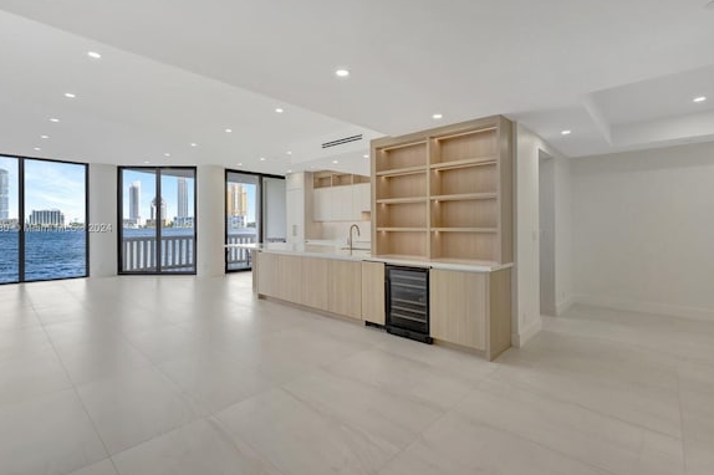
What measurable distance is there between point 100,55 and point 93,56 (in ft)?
0.25

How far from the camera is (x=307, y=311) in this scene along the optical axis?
5.26m

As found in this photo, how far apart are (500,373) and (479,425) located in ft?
3.15

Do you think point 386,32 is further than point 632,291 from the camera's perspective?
No

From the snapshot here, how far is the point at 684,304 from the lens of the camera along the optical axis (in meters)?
5.02

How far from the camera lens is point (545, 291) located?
5.22 m

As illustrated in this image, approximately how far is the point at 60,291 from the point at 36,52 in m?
5.75

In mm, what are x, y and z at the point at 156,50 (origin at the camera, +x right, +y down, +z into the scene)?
(-1364, -1270, 2210)

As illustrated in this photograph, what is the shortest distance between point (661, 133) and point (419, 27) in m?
4.49

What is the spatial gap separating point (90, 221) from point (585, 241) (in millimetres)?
11001

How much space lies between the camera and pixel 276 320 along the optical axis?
4.75 meters

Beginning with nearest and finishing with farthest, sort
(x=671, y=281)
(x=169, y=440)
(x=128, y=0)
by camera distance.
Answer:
(x=128, y=0) < (x=169, y=440) < (x=671, y=281)

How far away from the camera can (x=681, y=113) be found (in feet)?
14.3

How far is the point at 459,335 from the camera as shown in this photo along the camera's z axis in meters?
3.58

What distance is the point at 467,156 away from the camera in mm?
4119

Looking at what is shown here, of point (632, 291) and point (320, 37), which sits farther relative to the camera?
point (632, 291)

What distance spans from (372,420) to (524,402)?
1.19 m

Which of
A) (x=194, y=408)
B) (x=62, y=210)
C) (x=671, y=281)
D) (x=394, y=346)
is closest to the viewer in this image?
(x=194, y=408)

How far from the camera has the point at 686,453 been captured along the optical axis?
204 cm

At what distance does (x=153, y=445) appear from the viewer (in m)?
2.02

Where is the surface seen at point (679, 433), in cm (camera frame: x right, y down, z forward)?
(207, 126, 223)

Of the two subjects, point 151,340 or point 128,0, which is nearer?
point 128,0

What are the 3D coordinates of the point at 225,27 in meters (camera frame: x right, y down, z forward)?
(-0.79, -1.26, 1.96)
